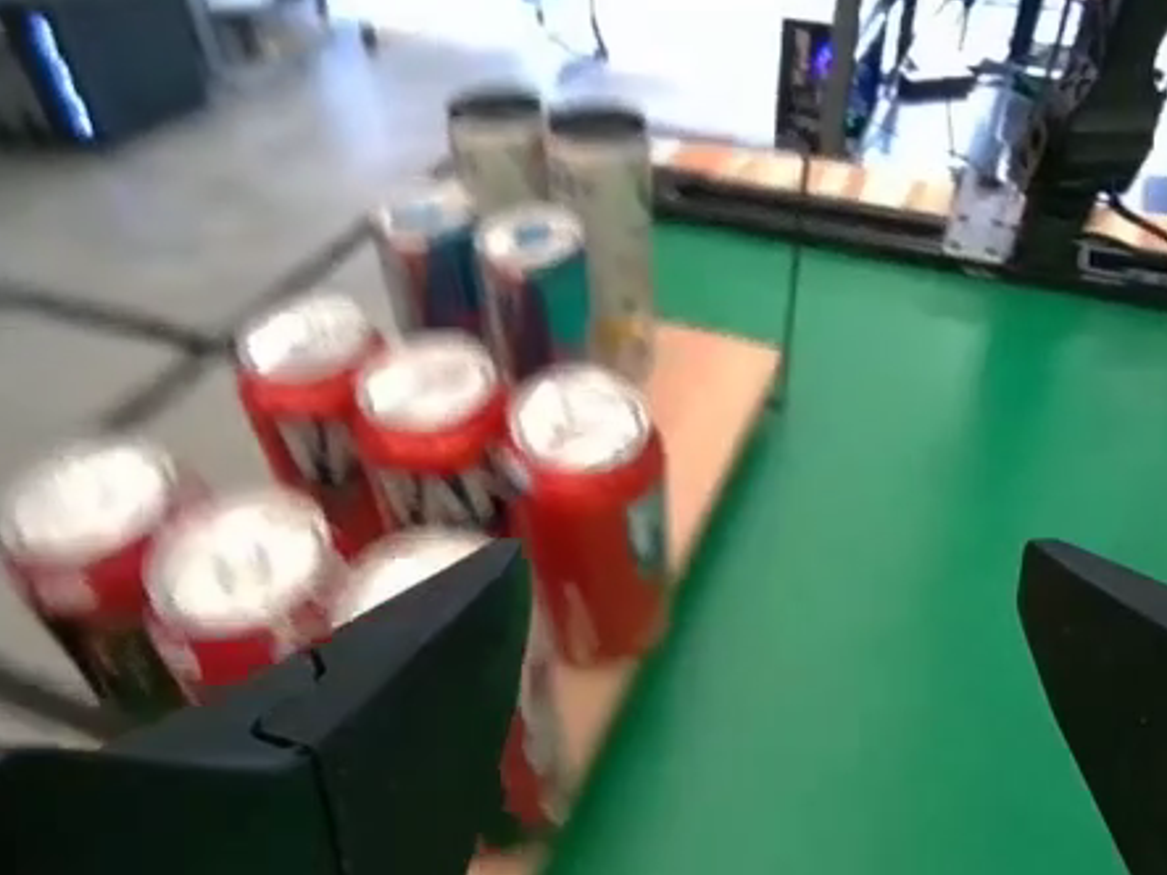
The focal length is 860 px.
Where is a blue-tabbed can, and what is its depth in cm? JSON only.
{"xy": [536, 267], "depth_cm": 39.6}
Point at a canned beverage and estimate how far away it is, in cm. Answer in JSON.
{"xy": [580, 457], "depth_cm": 31.2}
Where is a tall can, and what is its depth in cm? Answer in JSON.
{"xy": [599, 133], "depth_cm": 46.0}
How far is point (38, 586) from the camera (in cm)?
26.7
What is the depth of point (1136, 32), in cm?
58.9
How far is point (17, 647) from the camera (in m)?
1.284
